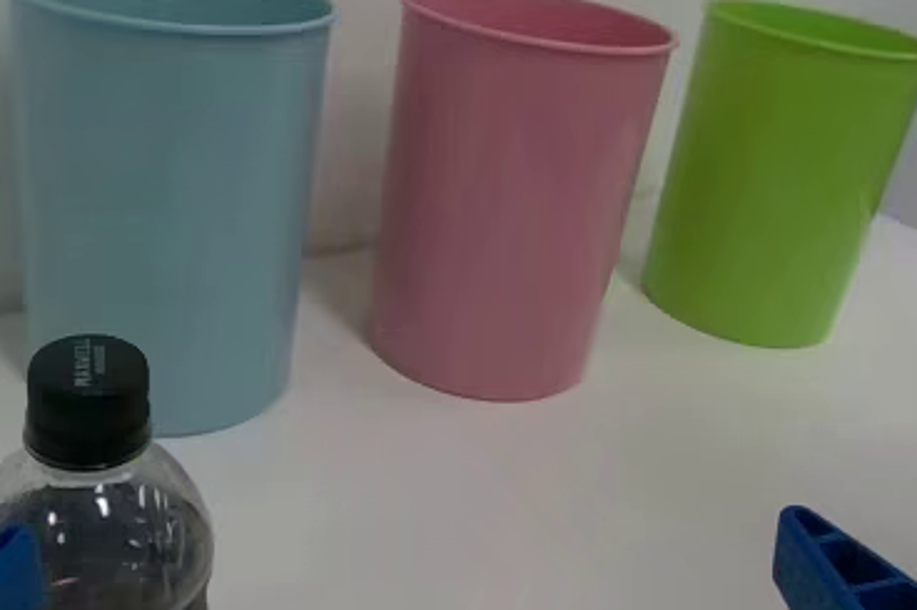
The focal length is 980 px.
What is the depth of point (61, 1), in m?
0.521
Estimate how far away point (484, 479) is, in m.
0.530
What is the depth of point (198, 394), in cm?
51.5
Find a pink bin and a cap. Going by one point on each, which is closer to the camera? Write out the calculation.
Pink bin: pixel (514, 155), depth: about 53.2 cm
Cap: pixel (73, 399), depth: about 23.6 cm
Comparison: 23.6 < 53.2
Closer to the camera: cap
